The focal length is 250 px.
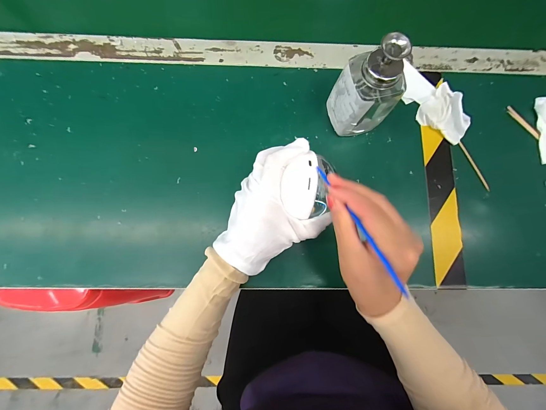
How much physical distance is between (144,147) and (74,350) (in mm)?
1123

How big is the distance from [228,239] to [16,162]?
30.6 cm

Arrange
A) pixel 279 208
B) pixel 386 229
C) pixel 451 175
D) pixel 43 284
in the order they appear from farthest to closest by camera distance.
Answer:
pixel 451 175 > pixel 43 284 > pixel 279 208 > pixel 386 229

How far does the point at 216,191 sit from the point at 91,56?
268mm

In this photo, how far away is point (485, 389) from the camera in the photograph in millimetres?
253

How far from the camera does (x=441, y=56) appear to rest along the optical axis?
1.214ft

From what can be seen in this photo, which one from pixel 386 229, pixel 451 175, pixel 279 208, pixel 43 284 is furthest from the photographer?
pixel 451 175

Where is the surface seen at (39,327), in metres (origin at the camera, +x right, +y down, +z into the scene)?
(-0.936, 0.493, 0.995)

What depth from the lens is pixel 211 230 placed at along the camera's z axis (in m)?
0.309

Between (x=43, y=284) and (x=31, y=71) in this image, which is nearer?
(x=43, y=284)

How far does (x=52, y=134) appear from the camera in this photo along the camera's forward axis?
12.93 inches

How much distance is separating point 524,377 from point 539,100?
4.511ft

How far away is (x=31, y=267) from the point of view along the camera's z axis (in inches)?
11.62

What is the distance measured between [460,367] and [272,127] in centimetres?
34.1

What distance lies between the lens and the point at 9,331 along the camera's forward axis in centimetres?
99.4

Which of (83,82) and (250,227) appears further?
(83,82)

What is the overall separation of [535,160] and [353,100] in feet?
1.021

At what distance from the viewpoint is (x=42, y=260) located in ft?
0.971

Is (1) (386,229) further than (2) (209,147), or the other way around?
(2) (209,147)

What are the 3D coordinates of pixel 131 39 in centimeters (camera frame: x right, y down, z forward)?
(-20.2, -23.7, 35.5)

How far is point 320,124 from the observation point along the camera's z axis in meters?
0.336

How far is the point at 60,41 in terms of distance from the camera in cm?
35.5

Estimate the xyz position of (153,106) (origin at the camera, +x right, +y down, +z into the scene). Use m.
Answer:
(-0.161, -0.133, 0.335)
